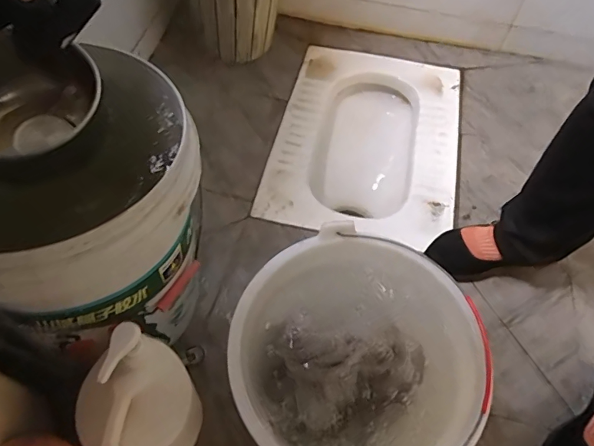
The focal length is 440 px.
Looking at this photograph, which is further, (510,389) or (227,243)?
(227,243)

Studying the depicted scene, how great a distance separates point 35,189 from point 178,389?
278 millimetres

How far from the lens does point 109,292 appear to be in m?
0.472

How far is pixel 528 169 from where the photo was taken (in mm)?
957

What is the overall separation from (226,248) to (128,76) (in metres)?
0.367

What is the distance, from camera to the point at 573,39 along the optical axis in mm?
1056

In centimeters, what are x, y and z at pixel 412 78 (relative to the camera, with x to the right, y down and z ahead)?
(29.4, -36.6, 113.0)

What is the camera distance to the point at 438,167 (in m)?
0.971

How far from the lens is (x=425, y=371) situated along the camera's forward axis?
0.554 m

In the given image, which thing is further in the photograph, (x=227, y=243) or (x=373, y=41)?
(x=373, y=41)

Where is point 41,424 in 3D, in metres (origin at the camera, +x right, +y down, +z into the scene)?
(-0.344, 0.271, 0.599)

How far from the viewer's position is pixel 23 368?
2.103 feet

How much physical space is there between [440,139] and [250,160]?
43.7 cm

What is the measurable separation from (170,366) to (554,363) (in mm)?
603

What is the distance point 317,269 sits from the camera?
2.028 ft

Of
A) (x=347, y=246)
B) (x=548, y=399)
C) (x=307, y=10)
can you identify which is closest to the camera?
(x=347, y=246)

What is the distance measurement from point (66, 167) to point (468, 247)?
2.111 feet

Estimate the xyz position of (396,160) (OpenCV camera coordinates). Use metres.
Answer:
(0.246, -0.154, 1.101)

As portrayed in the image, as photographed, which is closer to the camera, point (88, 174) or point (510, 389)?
point (88, 174)

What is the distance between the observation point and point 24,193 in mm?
481

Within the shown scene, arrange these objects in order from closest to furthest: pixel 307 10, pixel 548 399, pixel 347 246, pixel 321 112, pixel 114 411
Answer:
1. pixel 114 411
2. pixel 347 246
3. pixel 548 399
4. pixel 321 112
5. pixel 307 10

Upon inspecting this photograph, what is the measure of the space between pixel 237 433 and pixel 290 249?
0.292 metres

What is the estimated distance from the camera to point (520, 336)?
0.756 metres
